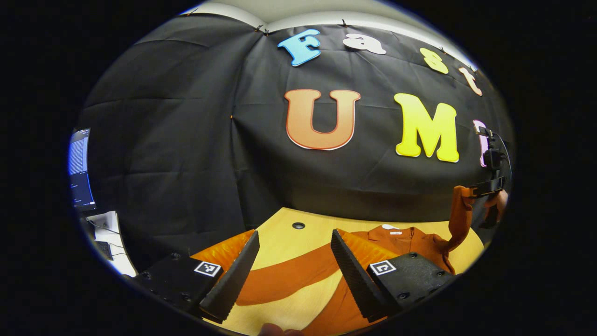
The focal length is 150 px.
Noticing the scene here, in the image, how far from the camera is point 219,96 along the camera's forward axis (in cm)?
54.6

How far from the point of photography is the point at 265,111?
595 mm

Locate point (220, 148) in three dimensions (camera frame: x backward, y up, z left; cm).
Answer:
(-59.7, 11.5, 34.6)

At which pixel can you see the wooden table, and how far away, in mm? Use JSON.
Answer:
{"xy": [289, 242], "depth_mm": 432}

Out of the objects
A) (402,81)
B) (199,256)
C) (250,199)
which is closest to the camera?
(199,256)

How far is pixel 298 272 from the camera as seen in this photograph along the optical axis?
0.976ft

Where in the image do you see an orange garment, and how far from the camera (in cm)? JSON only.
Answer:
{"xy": [406, 242], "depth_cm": 36.8}

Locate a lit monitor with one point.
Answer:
(80, 168)

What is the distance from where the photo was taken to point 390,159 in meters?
0.468

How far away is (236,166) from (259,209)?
25.9cm

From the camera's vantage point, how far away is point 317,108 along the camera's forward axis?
53.7 cm

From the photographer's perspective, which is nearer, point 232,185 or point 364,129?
point 364,129

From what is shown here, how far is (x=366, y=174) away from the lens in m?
0.506

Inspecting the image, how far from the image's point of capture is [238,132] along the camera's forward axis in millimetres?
636

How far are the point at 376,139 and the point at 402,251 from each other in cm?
45.2

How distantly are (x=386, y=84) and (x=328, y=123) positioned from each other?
327 millimetres

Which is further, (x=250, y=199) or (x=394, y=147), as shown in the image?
(x=250, y=199)

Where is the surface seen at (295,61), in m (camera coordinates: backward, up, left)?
(-0.535, 0.602, 0.011)

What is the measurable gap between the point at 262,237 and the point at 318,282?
0.849 ft

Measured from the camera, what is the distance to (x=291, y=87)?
560 mm
